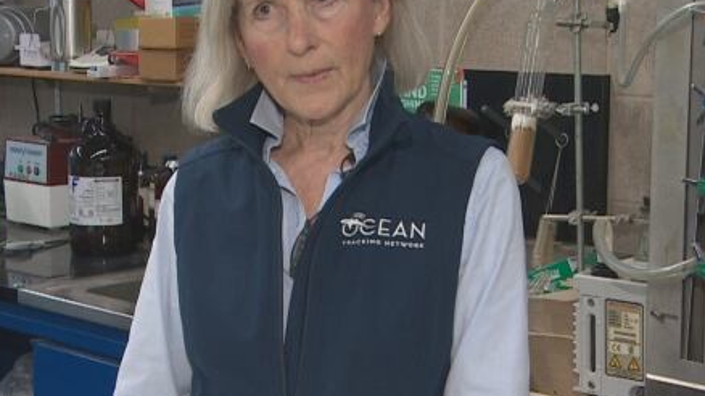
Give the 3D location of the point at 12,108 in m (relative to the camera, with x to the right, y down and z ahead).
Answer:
(-1.02, -0.27, 3.85)

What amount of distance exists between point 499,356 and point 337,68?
35cm

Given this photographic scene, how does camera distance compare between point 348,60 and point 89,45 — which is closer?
point 348,60

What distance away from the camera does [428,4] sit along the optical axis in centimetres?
290

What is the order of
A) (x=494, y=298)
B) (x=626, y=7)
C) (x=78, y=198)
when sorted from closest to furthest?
(x=494, y=298) → (x=626, y=7) → (x=78, y=198)

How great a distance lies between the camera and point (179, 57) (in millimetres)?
2961

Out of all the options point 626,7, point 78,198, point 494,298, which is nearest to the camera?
point 494,298

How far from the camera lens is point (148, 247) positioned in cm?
311

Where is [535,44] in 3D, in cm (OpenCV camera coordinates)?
(32, -27, 235)

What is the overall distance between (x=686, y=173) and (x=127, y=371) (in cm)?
79

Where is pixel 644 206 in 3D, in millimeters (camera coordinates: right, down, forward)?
(555, 17, 2540)

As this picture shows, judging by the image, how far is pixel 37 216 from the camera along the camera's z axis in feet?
10.9

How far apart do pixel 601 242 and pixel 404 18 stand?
0.60 m

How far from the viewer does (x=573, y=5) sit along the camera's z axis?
243 cm

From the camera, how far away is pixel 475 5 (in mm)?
2134

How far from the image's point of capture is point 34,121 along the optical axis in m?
3.79

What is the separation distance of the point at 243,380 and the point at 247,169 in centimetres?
24

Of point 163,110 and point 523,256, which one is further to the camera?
point 163,110

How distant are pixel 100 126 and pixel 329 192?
1.79 metres

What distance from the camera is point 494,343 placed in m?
1.35

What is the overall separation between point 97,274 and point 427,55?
1485 millimetres

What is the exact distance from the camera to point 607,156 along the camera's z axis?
2.63 meters
